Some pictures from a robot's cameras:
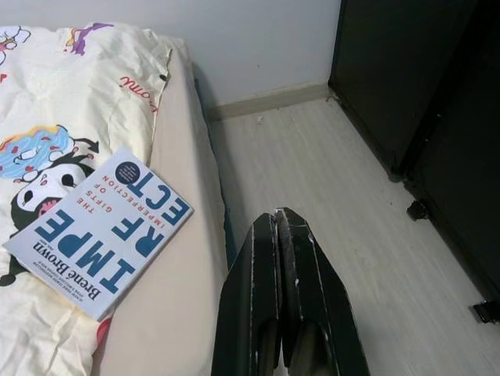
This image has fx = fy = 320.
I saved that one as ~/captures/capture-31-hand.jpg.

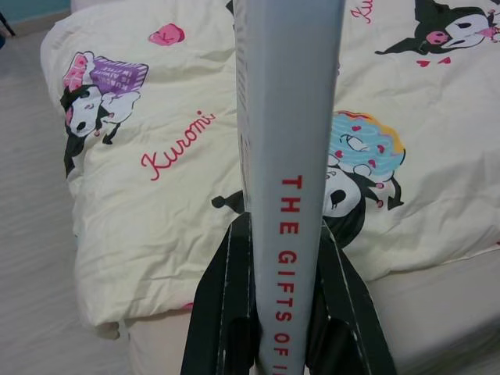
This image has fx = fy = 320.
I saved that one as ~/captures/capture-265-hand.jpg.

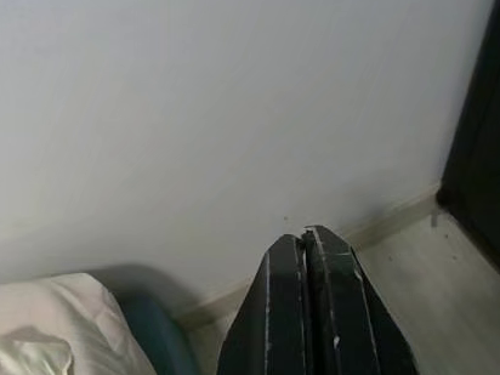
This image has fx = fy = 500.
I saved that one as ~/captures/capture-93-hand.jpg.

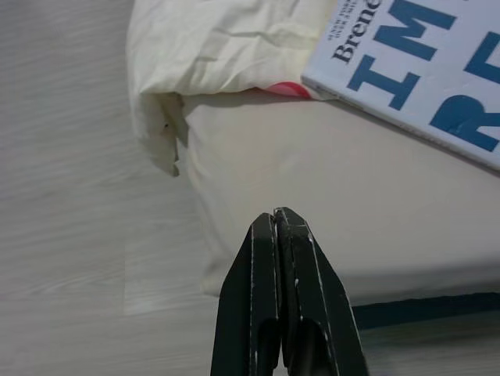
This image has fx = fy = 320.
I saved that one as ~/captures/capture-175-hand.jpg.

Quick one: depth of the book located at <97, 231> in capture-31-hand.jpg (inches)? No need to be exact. 18
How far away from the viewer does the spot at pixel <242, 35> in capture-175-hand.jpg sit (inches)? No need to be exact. 10
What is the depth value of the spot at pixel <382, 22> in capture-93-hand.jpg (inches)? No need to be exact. 21
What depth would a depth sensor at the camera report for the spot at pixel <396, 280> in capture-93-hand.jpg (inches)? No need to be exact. 34
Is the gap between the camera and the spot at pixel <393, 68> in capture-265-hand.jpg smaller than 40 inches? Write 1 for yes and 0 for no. 1
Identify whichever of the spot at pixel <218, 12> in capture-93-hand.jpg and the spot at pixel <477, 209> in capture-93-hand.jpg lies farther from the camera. spot at pixel <477, 209> in capture-93-hand.jpg
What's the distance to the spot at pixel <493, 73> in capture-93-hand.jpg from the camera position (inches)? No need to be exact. 23
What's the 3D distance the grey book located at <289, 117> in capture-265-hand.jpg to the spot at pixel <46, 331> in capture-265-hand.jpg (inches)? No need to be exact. 39
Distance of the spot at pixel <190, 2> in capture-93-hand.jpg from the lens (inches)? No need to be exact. 16
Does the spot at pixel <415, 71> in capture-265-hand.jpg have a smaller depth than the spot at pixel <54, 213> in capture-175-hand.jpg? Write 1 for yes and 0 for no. 1
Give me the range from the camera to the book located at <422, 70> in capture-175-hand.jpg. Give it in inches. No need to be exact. 8
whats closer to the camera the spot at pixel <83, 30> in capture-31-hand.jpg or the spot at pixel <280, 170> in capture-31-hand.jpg spot at pixel <83, 30> in capture-31-hand.jpg
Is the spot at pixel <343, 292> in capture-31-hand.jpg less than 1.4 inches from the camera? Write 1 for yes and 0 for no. 0
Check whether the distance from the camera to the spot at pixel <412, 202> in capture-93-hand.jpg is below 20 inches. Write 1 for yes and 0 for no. 0
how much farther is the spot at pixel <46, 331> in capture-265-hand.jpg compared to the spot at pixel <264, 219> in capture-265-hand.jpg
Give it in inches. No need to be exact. 30
